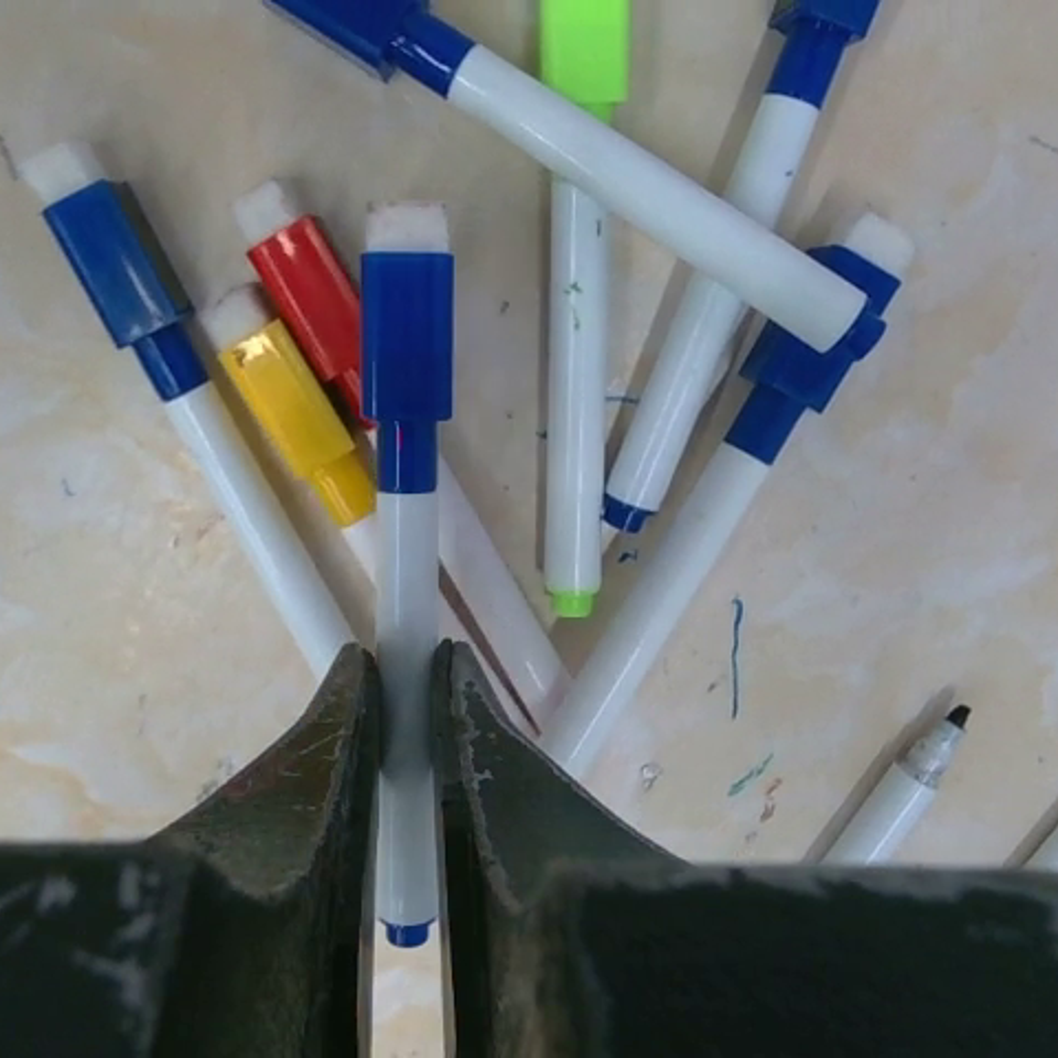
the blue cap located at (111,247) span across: 13mm
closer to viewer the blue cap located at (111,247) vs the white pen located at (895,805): The blue cap
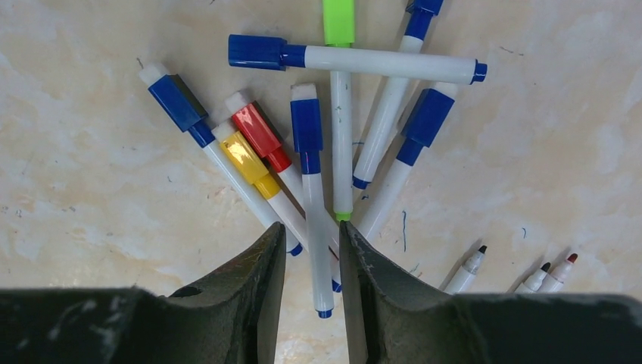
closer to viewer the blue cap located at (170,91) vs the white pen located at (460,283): The blue cap
